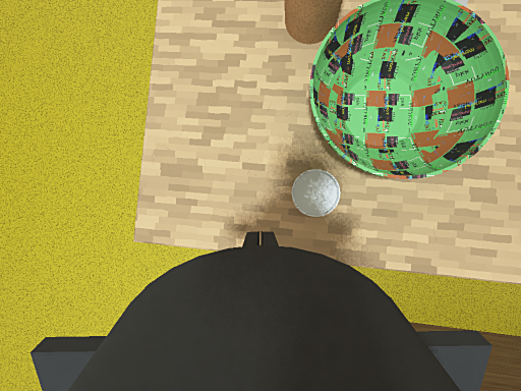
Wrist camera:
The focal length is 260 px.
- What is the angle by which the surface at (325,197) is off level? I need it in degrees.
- 0 deg
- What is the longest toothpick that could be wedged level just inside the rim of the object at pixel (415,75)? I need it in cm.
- 16.8 centimetres
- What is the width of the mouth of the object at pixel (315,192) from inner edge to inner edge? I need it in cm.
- 5.3 centimetres
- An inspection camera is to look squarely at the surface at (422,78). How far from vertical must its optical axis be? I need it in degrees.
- 43 deg
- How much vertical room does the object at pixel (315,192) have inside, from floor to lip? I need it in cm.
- 0.8 centimetres
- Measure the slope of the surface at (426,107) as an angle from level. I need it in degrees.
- 41 deg
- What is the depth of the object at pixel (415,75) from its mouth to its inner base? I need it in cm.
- 6.4 centimetres
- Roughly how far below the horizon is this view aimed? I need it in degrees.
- 84 deg
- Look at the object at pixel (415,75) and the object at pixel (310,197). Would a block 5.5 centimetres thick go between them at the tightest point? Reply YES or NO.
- NO
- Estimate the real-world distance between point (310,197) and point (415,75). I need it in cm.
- 17.9 centimetres
